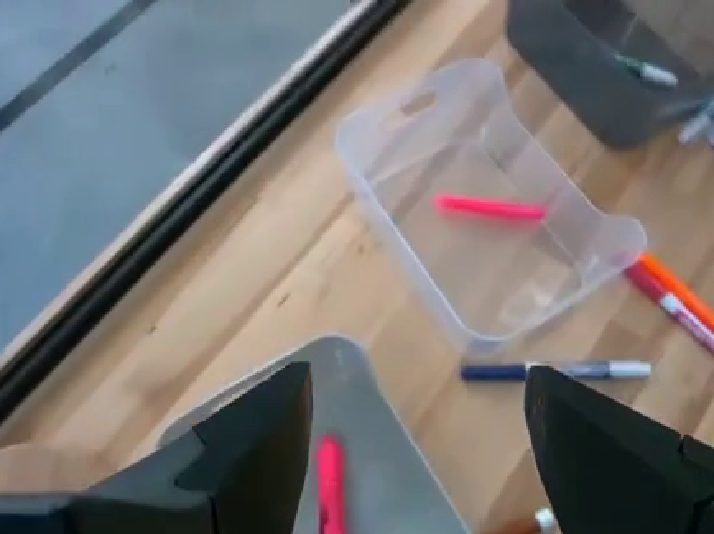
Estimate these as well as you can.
Centering the tool tip on the pink marker located at (x=329, y=510) calls for a sideways translation of 4.4 centimeters left.
Along the tool axis, the pink marker located at (x=329, y=510) sits beyond the tool tip by 18.2 centimeters.
In image space, the end effector points at the pink marker located at (x=329, y=510) after moving down.
